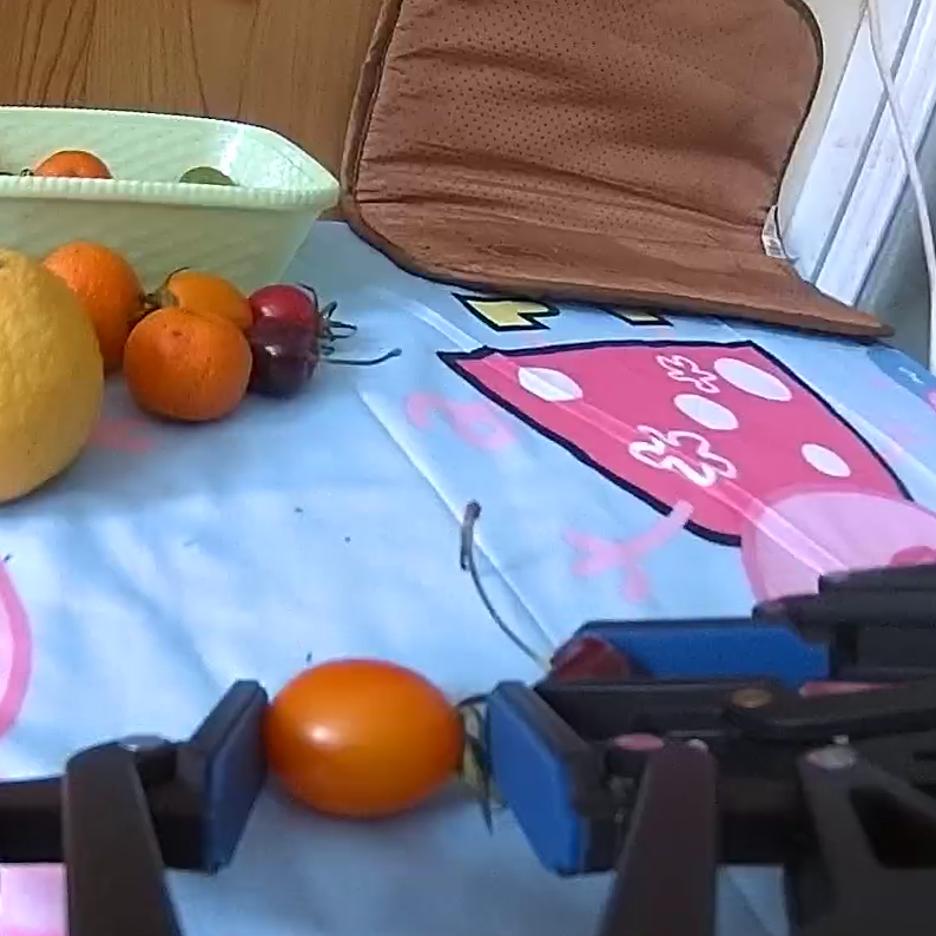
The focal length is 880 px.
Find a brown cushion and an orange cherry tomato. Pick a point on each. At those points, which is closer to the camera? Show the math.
Brown cushion: pixel (594, 90), depth ≈ 51.1 cm
Orange cherry tomato: pixel (364, 738), depth ≈ 14.1 cm
Compare the depths: 14.1 < 51.1
Answer: orange cherry tomato
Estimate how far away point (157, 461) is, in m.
0.234
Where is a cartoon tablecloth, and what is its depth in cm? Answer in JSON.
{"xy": [182, 514], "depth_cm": 21.7}
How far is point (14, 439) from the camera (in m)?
0.183
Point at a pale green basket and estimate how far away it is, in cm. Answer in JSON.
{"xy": [134, 219], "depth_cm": 27.6}
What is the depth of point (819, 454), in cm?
33.9
